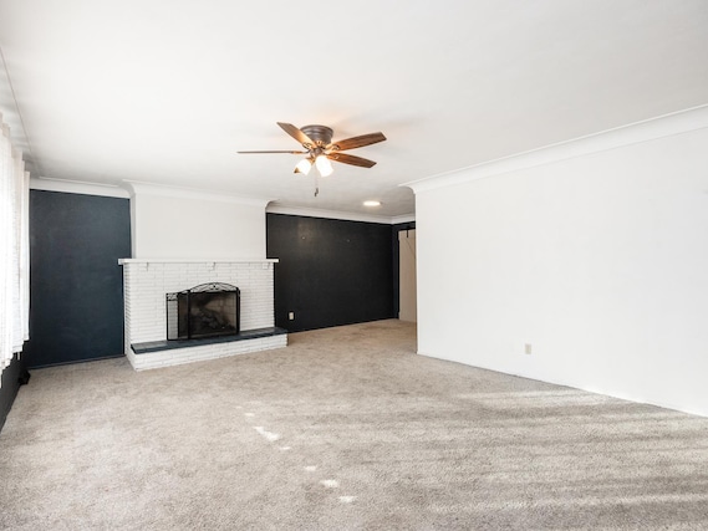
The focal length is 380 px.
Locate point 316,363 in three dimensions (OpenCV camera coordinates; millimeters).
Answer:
(-456, 1219, 4731)

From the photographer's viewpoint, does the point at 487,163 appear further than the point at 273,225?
No

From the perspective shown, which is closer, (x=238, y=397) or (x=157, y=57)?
(x=157, y=57)

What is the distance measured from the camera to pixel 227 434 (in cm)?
280

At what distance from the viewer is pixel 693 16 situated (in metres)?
1.70

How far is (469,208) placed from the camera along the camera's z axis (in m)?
4.47

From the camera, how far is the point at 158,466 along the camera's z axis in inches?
93.1

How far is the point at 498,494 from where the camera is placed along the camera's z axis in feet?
6.47

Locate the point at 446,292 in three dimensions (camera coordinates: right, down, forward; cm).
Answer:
(118, 35, 477)

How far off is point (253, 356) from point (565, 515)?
13.6ft

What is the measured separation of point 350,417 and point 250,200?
3.99m

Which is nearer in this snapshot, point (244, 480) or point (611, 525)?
point (611, 525)

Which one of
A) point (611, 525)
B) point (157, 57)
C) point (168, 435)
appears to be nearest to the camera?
point (611, 525)

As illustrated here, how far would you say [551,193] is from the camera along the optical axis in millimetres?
3724

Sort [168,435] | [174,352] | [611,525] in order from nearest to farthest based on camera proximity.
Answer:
[611,525] → [168,435] → [174,352]

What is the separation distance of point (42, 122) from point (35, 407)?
2.42 metres

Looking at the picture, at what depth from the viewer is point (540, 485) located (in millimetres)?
2031

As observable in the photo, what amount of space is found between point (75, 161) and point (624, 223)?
538cm

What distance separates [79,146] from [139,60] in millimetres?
2004

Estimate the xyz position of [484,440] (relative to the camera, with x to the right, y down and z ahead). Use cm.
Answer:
(90, 120, 256)

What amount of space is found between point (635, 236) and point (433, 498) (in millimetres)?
2739

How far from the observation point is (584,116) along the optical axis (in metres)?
2.85

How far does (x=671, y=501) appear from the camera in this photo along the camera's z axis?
1.86 metres
